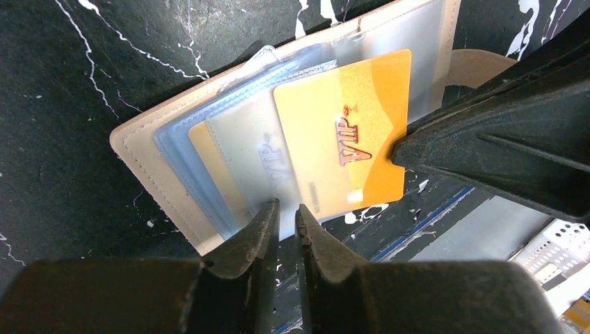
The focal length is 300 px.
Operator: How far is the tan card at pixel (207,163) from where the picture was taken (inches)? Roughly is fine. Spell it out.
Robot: five inches
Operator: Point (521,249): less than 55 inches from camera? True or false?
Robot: true
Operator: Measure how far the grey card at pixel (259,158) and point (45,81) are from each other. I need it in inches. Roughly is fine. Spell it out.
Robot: three inches
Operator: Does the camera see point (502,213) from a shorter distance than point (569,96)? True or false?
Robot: false
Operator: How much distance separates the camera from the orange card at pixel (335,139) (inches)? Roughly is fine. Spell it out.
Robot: five inches
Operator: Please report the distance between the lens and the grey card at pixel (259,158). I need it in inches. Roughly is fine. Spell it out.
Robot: five inches
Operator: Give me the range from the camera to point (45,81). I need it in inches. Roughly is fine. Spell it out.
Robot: three inches
